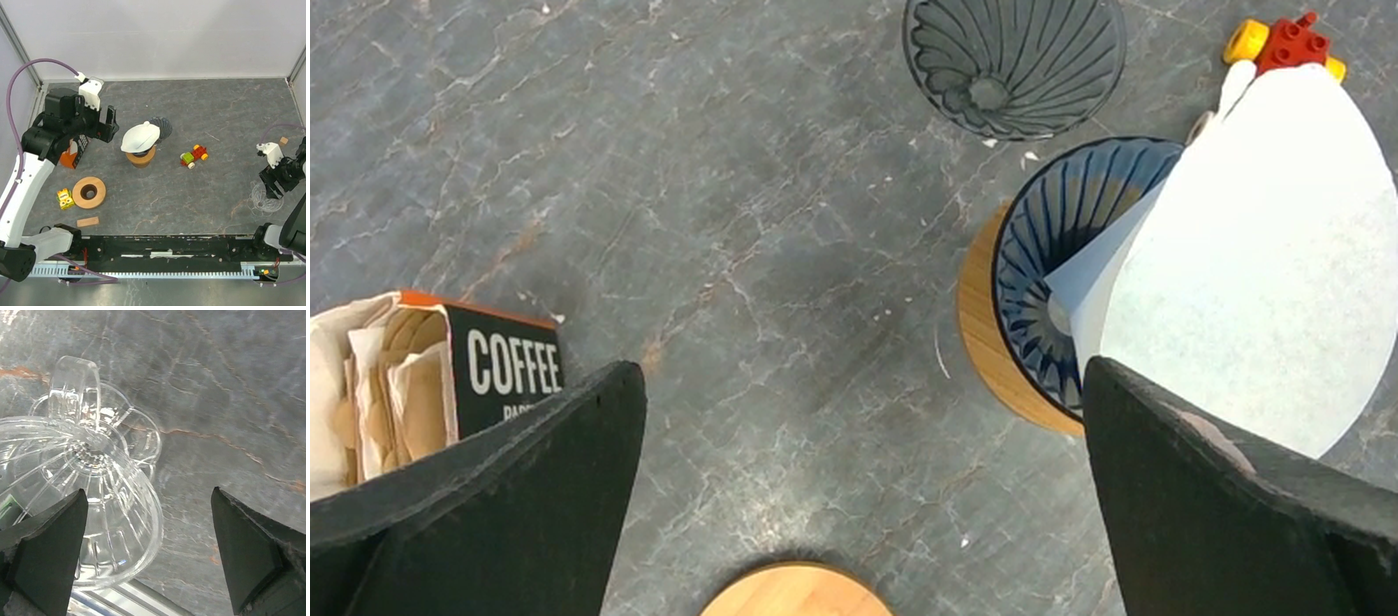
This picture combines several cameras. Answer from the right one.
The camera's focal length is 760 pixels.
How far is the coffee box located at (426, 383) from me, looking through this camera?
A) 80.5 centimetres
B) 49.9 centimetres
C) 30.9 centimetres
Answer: C)
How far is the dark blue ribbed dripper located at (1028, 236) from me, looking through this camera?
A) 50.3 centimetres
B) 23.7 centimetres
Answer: B)
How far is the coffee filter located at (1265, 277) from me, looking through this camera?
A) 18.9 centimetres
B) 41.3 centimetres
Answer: A)
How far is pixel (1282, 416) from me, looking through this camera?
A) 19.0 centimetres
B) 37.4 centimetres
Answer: A)
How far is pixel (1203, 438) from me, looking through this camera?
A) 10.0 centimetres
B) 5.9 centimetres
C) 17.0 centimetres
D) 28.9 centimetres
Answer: A)
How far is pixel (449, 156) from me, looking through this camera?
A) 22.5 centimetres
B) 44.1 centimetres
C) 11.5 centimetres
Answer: B)
